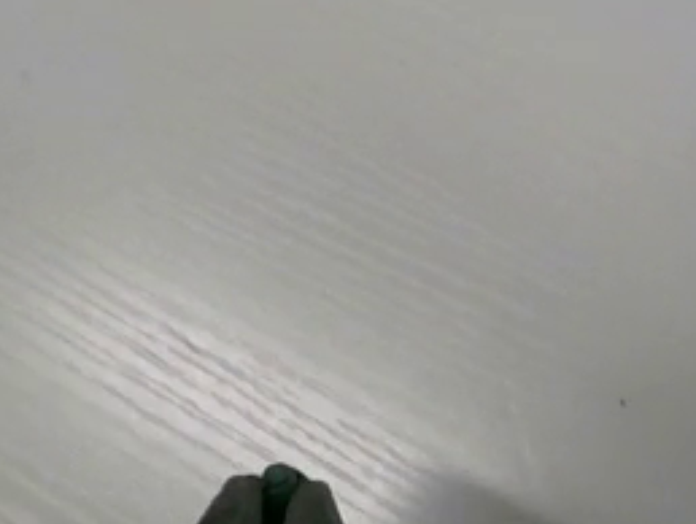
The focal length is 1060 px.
Work out how far the surface at (190,76) is from the camera's viewpoint.
0.242 metres
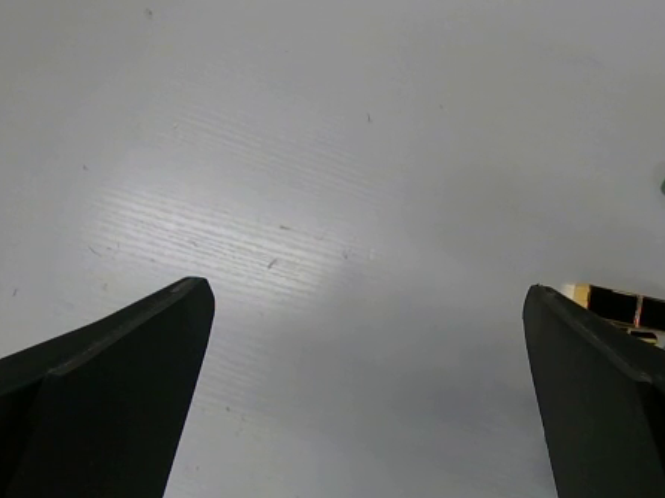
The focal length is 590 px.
Work out how far the surface at (577,470) is from the camera's viewpoint.
0.106 metres
